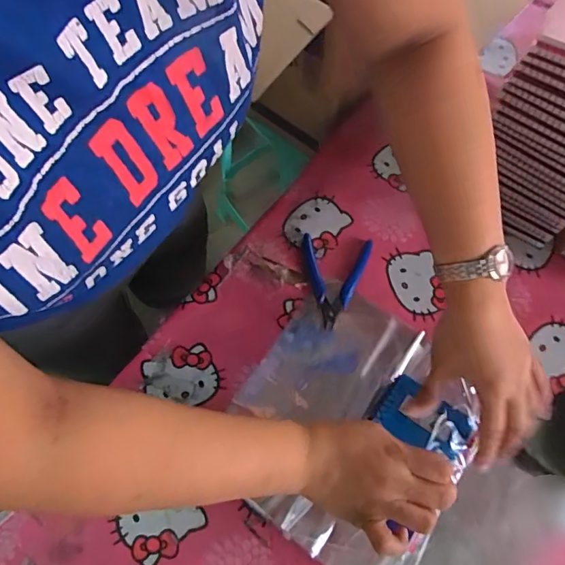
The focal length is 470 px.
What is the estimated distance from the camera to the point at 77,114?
22.7 cm

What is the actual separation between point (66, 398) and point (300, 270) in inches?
13.31

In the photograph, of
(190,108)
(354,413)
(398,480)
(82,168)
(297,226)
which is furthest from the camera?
(297,226)

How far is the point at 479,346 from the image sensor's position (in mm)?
394

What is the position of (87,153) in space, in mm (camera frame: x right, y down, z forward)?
(-99, -65, 240)

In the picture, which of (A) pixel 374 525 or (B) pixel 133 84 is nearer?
(B) pixel 133 84

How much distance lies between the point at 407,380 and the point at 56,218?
0.358 meters

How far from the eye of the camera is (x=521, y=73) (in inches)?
17.03

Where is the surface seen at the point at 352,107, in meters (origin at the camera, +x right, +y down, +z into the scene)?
(0.097, -0.244, 0.661)

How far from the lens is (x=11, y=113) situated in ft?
0.661

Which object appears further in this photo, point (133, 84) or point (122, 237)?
point (122, 237)

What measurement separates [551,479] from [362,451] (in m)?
0.224

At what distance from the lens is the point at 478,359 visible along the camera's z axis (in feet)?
1.290

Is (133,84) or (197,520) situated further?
(197,520)

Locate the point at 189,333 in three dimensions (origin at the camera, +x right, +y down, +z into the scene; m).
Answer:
(-0.109, 0.059, 0.553)

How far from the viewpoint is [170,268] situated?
0.760 m

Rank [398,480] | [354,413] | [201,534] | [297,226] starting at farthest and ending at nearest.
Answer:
[297,226] → [354,413] → [201,534] → [398,480]

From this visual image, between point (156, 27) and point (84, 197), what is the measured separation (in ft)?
0.302

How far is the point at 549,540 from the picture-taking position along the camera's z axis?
0.457 metres

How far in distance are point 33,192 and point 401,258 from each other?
0.449 metres

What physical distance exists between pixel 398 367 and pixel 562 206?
24.8 cm

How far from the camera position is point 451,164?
370mm

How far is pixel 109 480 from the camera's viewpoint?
0.296m
